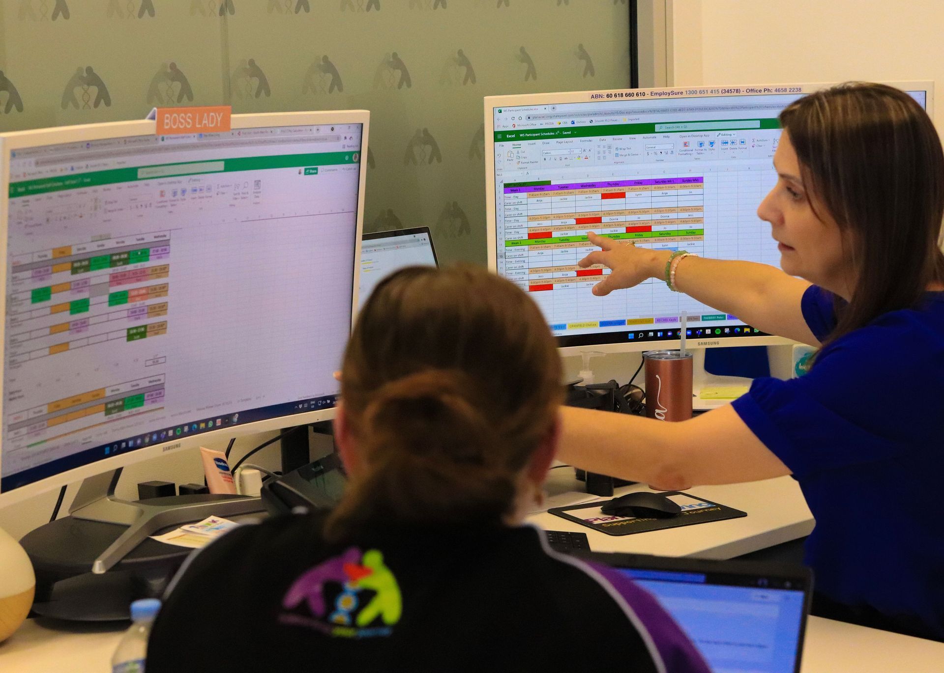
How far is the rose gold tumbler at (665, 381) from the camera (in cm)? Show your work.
Endpoints: (668, 350), (668, 421)
Real size ≈ 11.1 cm
Apparent size = 421 − 350 = 71 px
Focal length ≈ 2790 px
Depth = focal length × real size ÷ apparent size = 2790 × 11.1 ÷ 71 = 436.2 cm
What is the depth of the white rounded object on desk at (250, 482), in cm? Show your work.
Endpoints: (250, 468), (250, 496)
Real size ≈ 4.1 cm
Apparent size = 496 − 468 = 28 px
Depth = focal length × real size ÷ apparent size = 2790 × 4.1 ÷ 28 = 408.5 cm
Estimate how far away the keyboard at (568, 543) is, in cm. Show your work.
Endpoints: (547, 541), (589, 543)
Real size ≈ 5.9 cm
Apparent size = √((589 − 547)² + (543 − 541)²) = 42 px
Depth = focal length × real size ÷ apparent size = 2790 × 5.9 ÷ 42 = 391.9 cm
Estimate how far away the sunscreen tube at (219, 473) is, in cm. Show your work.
Endpoints: (207, 448), (223, 493)
Real size ≈ 7.1 cm
Apparent size = √((223 − 207)² + (493 − 448)²) = 48 px
Depth = focal length × real size ÷ apparent size = 2790 × 7.1 ÷ 48 = 412.7 cm
